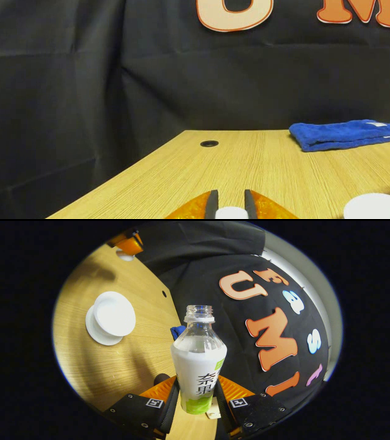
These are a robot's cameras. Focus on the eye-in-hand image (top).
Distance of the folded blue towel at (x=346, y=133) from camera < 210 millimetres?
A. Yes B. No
B
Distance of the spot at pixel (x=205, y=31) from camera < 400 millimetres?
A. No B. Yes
A
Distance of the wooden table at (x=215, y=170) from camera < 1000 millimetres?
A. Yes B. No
A
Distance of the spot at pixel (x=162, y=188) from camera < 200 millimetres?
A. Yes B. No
B
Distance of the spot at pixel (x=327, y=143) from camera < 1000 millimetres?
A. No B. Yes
B
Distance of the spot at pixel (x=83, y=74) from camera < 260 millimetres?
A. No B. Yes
A
